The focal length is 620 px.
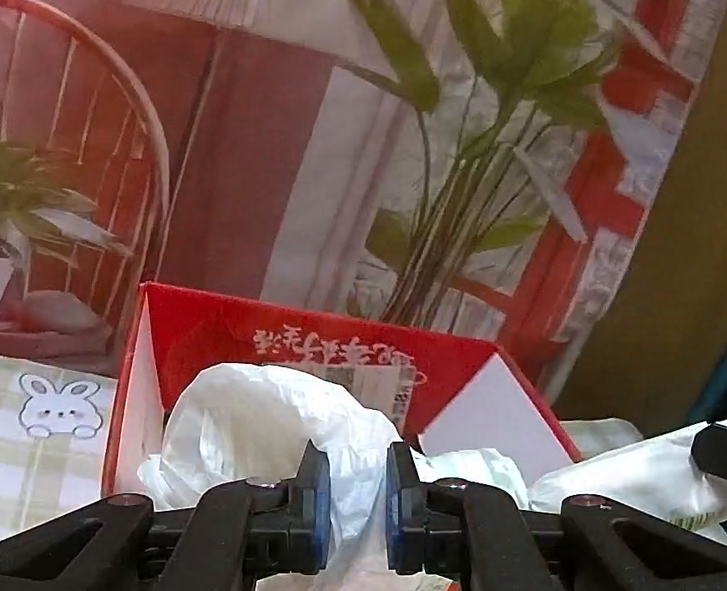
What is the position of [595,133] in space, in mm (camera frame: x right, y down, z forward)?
(246, -173, 616)

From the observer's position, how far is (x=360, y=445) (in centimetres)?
14.5

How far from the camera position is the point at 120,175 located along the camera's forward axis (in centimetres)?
53.2

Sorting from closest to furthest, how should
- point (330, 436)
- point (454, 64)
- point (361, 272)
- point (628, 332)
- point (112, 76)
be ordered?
point (330, 436), point (112, 76), point (454, 64), point (361, 272), point (628, 332)

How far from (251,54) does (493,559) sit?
0.510m

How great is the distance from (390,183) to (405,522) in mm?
534

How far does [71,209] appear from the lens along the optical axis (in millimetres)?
535

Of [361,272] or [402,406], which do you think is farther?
[361,272]

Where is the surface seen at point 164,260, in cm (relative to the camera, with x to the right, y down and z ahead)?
(-19.4, -3.4, 58.8)

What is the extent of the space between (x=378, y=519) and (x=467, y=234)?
0.549m

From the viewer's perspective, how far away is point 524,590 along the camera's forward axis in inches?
2.70

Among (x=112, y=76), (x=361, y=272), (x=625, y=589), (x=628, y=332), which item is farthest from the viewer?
(x=628, y=332)

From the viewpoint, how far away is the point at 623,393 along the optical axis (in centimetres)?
81.8

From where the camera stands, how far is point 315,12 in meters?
0.504

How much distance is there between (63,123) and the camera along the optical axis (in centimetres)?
49.8

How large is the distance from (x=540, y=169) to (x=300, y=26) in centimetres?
28.7

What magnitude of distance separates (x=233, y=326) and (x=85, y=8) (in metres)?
0.305

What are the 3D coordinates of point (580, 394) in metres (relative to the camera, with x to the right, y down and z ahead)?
(0.291, 0.131, 0.794)

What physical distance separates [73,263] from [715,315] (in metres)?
0.816

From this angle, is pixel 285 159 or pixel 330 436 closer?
pixel 330 436

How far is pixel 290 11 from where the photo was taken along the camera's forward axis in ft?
1.636

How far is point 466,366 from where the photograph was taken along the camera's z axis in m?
0.532

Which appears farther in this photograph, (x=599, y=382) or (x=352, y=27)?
(x=599, y=382)
